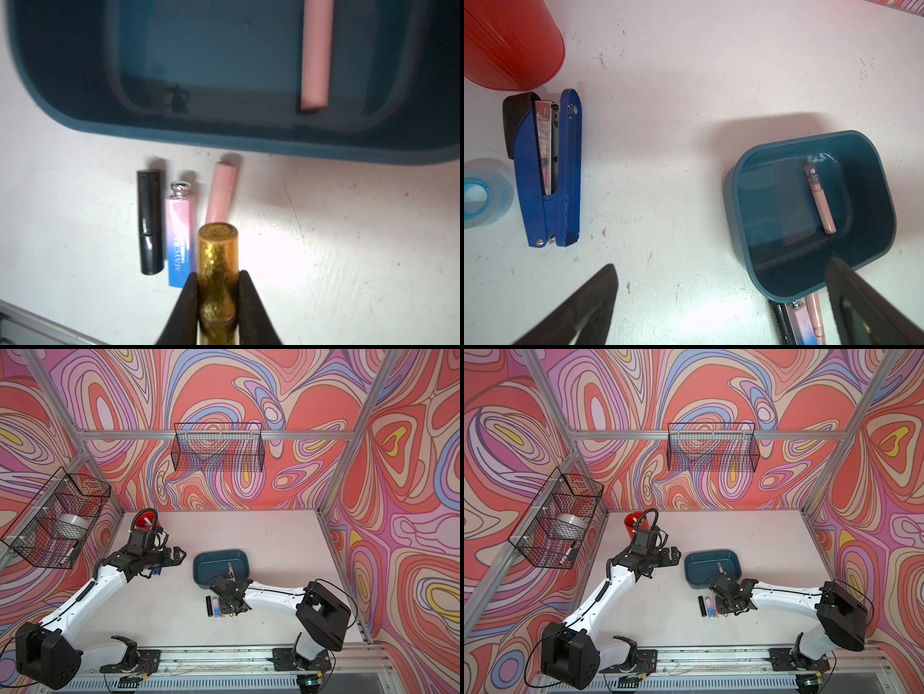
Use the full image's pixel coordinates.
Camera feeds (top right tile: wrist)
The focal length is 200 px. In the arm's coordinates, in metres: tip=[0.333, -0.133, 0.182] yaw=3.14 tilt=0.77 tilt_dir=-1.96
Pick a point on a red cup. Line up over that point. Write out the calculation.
Red cup: at (492, 36)
Spot straight below the gripper: (667, 235)
Gap right in the image: about -0.157 m
Gap up in the image: about 0.157 m
Image right, in the arm's axes = (cos(yaw), sin(yaw)) = (cos(3.14), sin(3.14)) = (-1.000, 0.002)
Image up, in the arm's axes = (-sin(yaw), cos(yaw)) = (-0.002, -1.000)
Move = gap right * image right + gap up * image up = -0.157 * (-1.000, 0.002) + 0.157 * (-0.002, -1.000) = (0.157, -0.157) m
Target = tip + move = (0.333, -0.133) + (0.157, -0.157) = (0.490, -0.290) m
Distance to move = sqrt(0.157^2 + (-0.157)^2) = 0.222 m
Lined up before moving (within 0.02 m)? 0.222 >= 0.02, so no
